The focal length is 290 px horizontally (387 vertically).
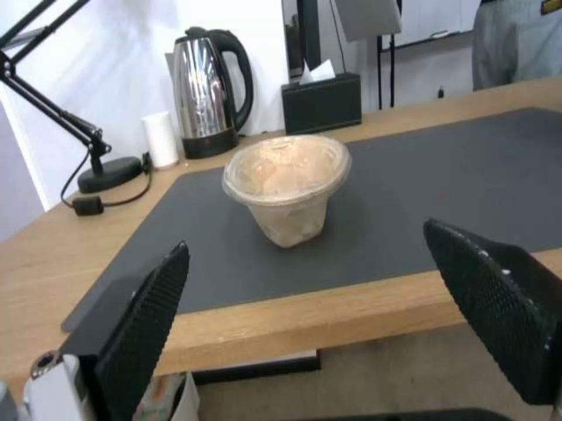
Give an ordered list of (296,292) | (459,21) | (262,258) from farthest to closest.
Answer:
(459,21) > (262,258) > (296,292)

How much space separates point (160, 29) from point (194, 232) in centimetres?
59.8

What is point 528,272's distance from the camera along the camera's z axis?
0.267 feet

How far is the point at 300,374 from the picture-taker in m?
1.153

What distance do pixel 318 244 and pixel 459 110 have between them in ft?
1.926

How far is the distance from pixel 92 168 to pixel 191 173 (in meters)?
0.262

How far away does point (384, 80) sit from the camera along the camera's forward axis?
2.708m

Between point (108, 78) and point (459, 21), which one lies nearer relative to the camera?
point (108, 78)

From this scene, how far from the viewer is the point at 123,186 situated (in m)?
0.666

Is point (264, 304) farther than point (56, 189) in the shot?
No

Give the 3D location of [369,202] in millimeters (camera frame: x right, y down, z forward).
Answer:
(118, -11, 373)

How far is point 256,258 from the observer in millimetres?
315

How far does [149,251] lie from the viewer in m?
0.375

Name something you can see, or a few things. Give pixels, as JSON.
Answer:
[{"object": "shallow beige round bowl", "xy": [287, 186]}]

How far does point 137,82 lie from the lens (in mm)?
824

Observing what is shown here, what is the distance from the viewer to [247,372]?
116.8 cm

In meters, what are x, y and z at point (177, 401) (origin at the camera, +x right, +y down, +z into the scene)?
(-0.288, 0.399, 0.798)

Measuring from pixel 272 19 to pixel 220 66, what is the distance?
18.6cm
